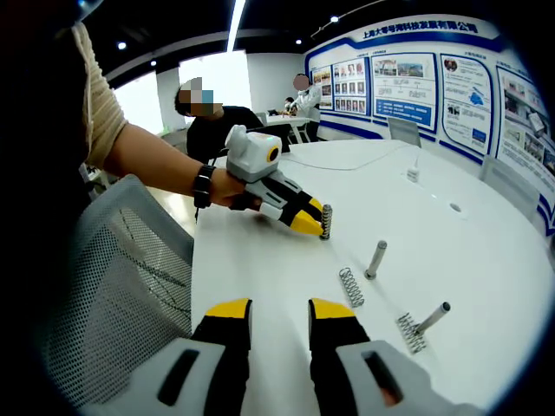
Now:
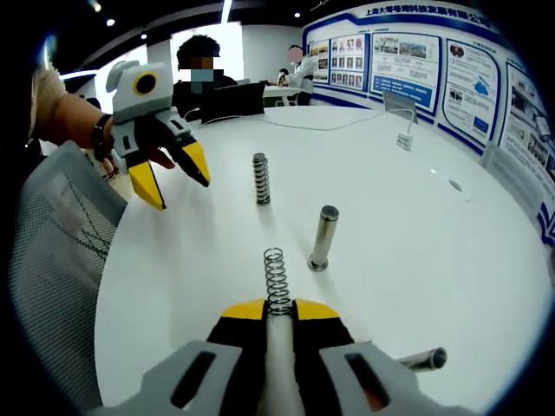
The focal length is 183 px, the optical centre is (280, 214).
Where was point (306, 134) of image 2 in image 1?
[335, 175]
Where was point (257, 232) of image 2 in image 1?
[327, 259]
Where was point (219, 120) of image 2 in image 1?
hidden
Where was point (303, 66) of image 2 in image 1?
[312, 96]
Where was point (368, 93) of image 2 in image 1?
[371, 117]
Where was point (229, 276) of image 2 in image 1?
[318, 289]
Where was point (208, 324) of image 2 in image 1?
hidden
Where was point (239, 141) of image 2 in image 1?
hidden
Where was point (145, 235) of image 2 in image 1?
[231, 266]
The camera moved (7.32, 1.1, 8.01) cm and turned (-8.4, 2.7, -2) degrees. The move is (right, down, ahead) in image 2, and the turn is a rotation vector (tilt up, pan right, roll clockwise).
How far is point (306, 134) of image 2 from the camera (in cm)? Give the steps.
Match in image 1: (335, 175)
Lens distortion: too large to triangulate
Estimated depth: about 38.8 cm
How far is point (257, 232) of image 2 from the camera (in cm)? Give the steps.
Match in image 1: (327, 259)
Lens distortion: small
With the camera's turn undone = (327, 259) rotated by (8.4, -2.7, 2) degrees = (316, 232)
Disparity in x = 316 - 257 = 59 px
Pixels from centre = 316 - 280 = 36 px
Depth = (focal length * move right - pixels from centre * move ahead) / disparity = (183 * 7.32 - 36 * 8.01) / 59 = (1339.56 - 288.36) / 59 = 1051.2 / 59 = 17.8 cm
